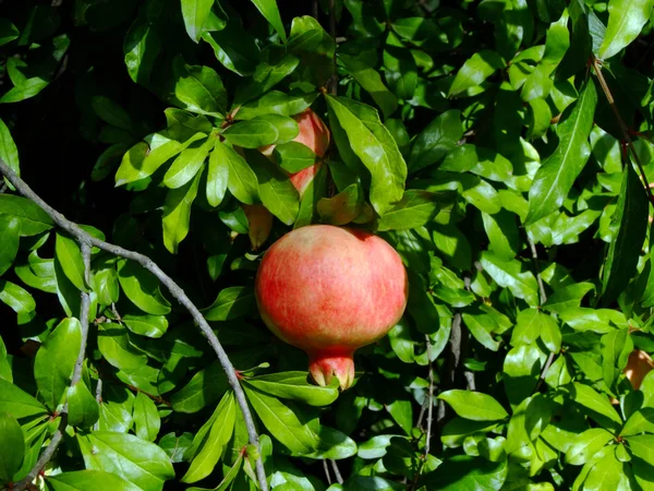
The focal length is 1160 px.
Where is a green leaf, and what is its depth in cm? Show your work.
Location: (626, 236)
Edge pixels: (609, 303), (630, 164)
Span in pixels = sqrt((630 - 609)**2 + (303 - 164)**2) = 141 px
Actual span ~ 7.8 cm
Depth = focal length * actual span / span in pixels = 1160 * 7.8 / 141 = 64.2 cm
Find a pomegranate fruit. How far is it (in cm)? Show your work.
Location: (331, 295)
Edge pixels: (318, 225), (347, 386)
Span in pixels = sqrt((347 - 318)**2 + (386 - 225)**2) = 164 px
Actual span ~ 9.1 cm
Depth = focal length * actual span / span in pixels = 1160 * 9.1 / 164 = 64.4 cm
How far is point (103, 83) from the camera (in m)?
0.794
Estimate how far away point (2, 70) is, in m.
0.809
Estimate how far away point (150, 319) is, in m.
0.746
